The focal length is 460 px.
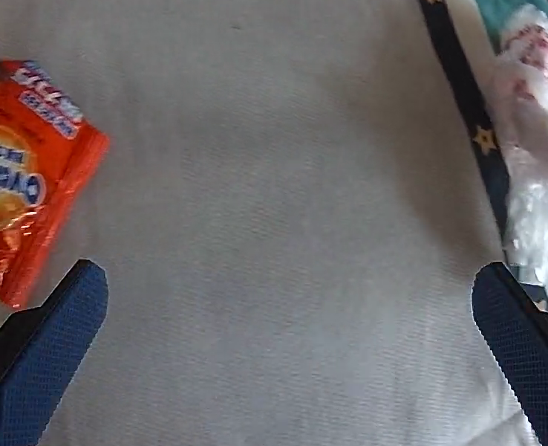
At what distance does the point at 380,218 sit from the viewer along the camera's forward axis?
181mm

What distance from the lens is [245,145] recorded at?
17.3cm

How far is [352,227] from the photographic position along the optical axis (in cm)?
17.6

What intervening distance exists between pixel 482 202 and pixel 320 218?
8.2 cm

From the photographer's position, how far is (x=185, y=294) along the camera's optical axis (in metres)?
0.153

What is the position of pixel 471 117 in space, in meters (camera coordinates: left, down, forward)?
(-0.099, -0.050, 0.208)

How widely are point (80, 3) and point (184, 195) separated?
9.7 cm

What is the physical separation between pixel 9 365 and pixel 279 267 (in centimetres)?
10.7

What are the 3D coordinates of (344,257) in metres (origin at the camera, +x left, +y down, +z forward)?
(-0.027, 0.013, 0.173)

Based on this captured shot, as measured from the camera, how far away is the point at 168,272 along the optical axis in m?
0.154

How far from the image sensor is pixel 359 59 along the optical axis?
19.8 centimetres

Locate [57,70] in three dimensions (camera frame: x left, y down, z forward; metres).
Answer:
(0.086, -0.057, 0.158)

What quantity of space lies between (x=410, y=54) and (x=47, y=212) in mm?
178

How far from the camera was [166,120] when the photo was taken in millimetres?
166

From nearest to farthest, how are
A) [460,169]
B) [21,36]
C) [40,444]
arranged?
[40,444] → [21,36] → [460,169]

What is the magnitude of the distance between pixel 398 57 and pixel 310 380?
0.497 feet

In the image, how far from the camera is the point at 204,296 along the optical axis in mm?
155

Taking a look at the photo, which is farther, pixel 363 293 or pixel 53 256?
pixel 363 293

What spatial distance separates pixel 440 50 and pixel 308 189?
4.42 inches

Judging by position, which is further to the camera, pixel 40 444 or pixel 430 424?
pixel 430 424

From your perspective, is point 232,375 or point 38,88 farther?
point 232,375

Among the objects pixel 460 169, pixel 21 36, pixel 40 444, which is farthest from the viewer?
pixel 460 169

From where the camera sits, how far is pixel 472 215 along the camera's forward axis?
19.4cm
